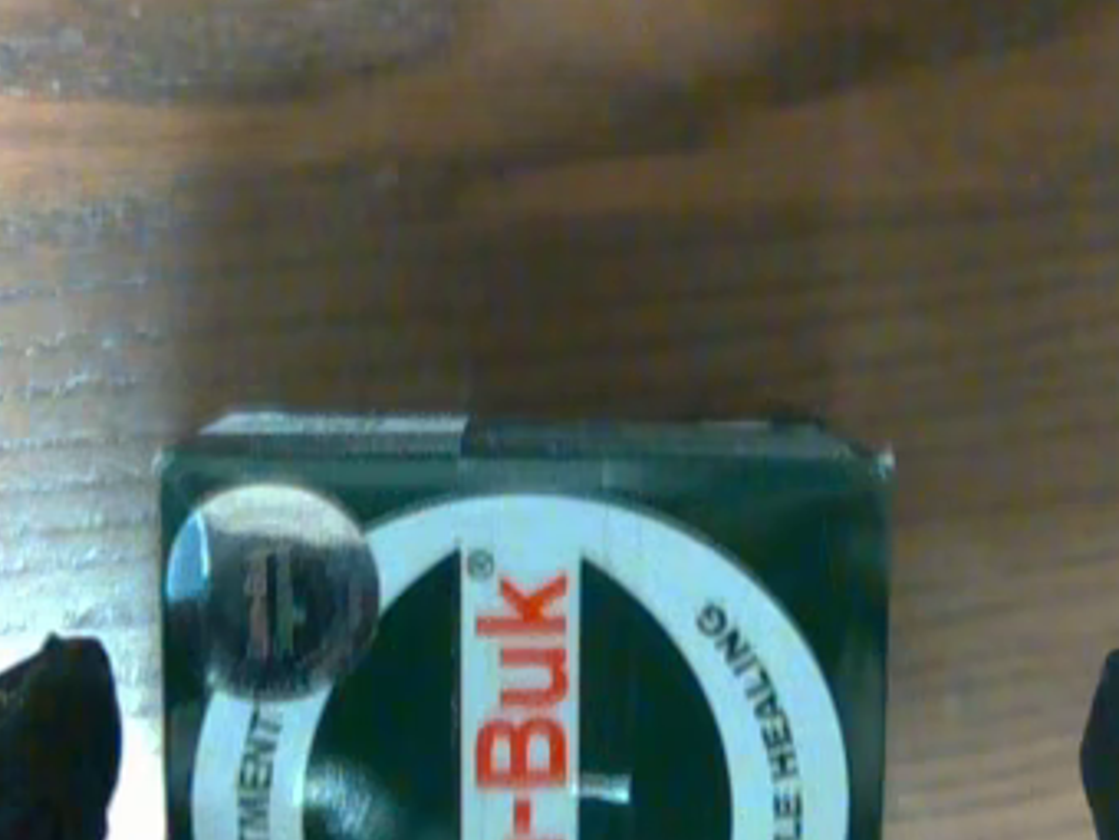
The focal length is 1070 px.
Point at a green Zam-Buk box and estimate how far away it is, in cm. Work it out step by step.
Location: (584, 759)
Endpoints: (166, 675), (883, 675)
Span in pixels = 883 - 166 = 717 px
Physical span: about 6.0 cm
Distance = focal length * physical span / span in pixels = 1070 * 6.0 / 717 = 9.0 cm
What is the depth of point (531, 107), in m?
0.110
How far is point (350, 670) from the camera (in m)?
0.087
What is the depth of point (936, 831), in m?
0.120
